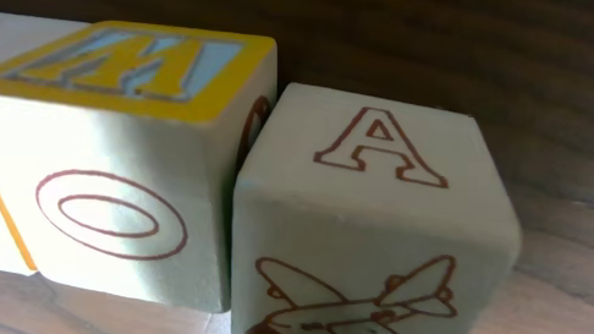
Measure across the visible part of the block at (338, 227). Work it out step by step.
True size ≈ 3.0 cm
Edge pixels: (235, 207), (513, 261)
Size in the image = √((513 - 235)² + (261 - 207)²) = 283 px
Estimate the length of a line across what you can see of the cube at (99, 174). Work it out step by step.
True size ≈ 4.0 cm
Edge pixels: (80, 287), (127, 22)
Size in the image = √((127 - 80)² + (287 - 22)²) = 269 px
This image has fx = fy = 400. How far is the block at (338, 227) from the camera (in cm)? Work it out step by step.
Distance = focal length × true size / size in the image = 400 × 3.0 / 283 = 4.2 cm
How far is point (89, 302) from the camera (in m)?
0.113
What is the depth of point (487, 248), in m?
0.041
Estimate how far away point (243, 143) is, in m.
0.050
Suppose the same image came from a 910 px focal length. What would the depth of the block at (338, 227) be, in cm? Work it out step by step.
Distance = focal length × true size / size in the image = 910 × 3.0 / 283 = 9.6 cm
